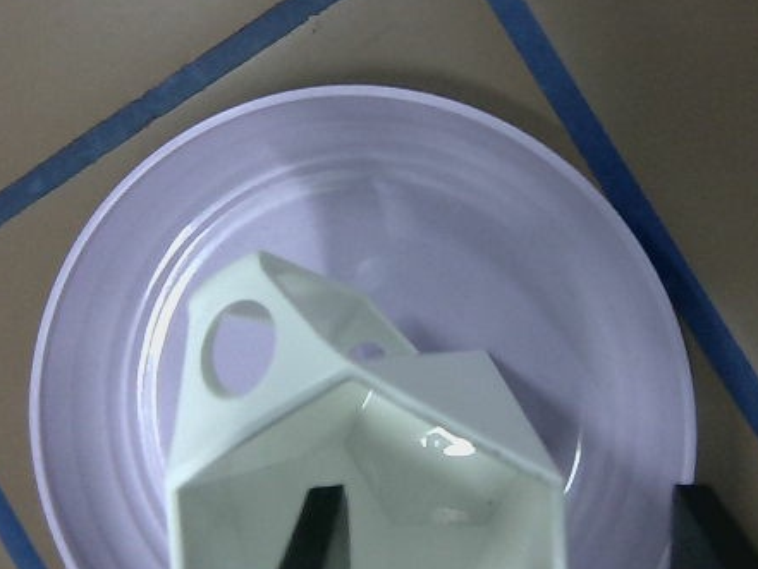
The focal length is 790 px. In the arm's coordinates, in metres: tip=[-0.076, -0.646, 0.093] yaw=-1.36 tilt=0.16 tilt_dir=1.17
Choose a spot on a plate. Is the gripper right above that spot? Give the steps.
Plate: pixel (403, 193)
Where the gripper would land: (531, 412)
Offset right in the image ~ -0.039 m
Offset up in the image ~ 0.068 m
Image right, in the arm's axes = (cos(yaw), sin(yaw)) = (cos(-1.36), sin(-1.36)) = (0.209, -0.978)
Image up, in the arm's axes = (-sin(yaw), cos(yaw)) = (0.978, 0.209)
Move = offset right * image right + offset up * image up = -0.039 * (0.209, -0.978) + 0.068 * (0.978, 0.209) = (0.058, 0.052) m
Goal = tip + move = (-0.076, -0.646) + (0.058, 0.052) = (-0.018, -0.594) m
Distance to move = sqrt(0.058**2 + 0.052**2) = 0.078 m
Lined up (within 0.02 m)? 0.078 >= 0.02, so no
